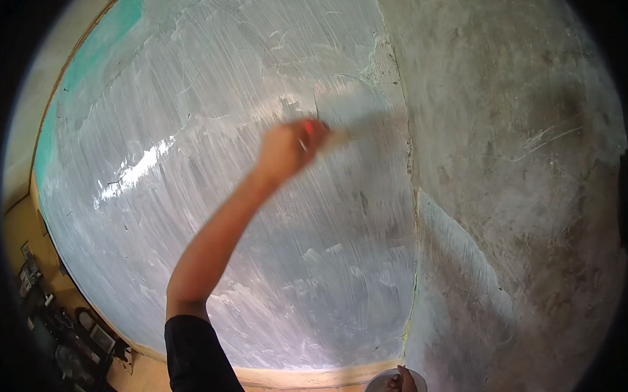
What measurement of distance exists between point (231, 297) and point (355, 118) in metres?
0.679

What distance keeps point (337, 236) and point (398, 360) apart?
3.351 feet

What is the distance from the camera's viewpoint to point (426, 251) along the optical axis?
0.482 m

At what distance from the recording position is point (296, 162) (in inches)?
11.50

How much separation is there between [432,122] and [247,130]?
37.8cm

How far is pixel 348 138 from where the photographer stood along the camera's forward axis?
431 millimetres

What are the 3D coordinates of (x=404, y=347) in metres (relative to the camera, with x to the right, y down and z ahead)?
(0.460, 0.779, 0.776)

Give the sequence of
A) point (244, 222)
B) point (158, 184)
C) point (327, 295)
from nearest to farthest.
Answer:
point (244, 222), point (158, 184), point (327, 295)

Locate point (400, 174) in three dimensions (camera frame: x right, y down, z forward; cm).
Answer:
(20.5, -5.2, 45.8)

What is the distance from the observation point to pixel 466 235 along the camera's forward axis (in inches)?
11.20

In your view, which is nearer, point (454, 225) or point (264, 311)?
point (454, 225)

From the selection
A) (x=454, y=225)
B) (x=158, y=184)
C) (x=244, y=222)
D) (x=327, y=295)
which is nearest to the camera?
(x=244, y=222)

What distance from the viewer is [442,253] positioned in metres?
0.388

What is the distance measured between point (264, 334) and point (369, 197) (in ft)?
2.345

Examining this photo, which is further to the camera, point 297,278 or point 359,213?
point 297,278

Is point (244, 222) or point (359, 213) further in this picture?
point (359, 213)

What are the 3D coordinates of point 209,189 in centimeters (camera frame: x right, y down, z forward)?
(-26.6, -1.7, 47.7)

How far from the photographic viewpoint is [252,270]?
1.881 ft

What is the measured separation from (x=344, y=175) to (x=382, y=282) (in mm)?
374

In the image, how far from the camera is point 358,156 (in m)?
0.445

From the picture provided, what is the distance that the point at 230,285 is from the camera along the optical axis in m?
0.601

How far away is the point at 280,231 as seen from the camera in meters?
0.520

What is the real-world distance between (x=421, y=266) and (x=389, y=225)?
0.181m
